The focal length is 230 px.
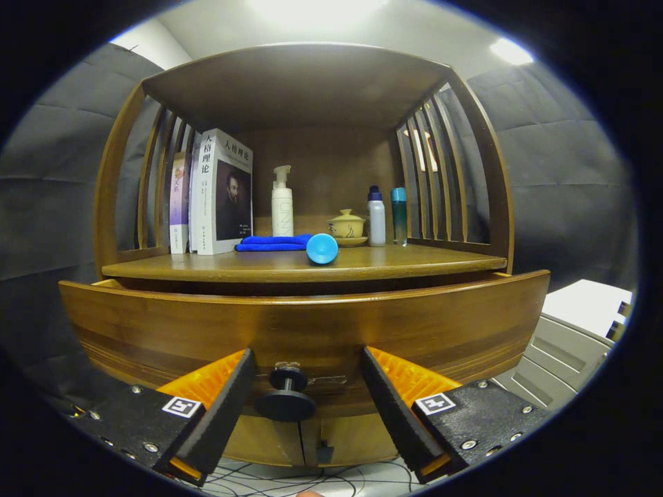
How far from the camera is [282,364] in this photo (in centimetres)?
13.9

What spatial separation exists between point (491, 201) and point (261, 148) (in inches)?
21.24

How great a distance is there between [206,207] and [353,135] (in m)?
0.444

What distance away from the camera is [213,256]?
32.1 cm

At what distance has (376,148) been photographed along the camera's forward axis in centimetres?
55.7

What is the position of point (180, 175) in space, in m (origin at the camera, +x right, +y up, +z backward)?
(-0.287, 0.169, -0.348)

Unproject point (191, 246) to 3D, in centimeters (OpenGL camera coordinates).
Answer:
(-25.8, 0.8, -36.3)

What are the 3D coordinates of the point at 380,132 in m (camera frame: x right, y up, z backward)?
(0.149, 0.375, -0.554)

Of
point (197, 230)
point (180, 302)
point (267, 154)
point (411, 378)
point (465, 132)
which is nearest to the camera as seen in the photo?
point (411, 378)

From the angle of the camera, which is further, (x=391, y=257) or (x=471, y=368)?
(x=391, y=257)

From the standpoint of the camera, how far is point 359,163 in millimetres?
557

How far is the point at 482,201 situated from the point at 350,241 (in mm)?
937

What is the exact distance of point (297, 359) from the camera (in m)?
0.141

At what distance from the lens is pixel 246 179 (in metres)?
0.455

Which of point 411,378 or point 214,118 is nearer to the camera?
point 411,378

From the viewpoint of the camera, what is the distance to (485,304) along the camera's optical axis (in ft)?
0.498

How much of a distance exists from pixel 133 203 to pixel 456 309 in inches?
40.85

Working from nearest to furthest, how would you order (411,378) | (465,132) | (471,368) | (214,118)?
(411,378) < (471,368) < (214,118) < (465,132)

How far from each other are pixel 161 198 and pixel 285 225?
0.842 ft

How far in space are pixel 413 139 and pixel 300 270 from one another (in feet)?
1.501

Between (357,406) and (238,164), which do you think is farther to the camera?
(238,164)

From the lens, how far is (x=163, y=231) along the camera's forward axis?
1.110 ft

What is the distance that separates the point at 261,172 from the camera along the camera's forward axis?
0.532m
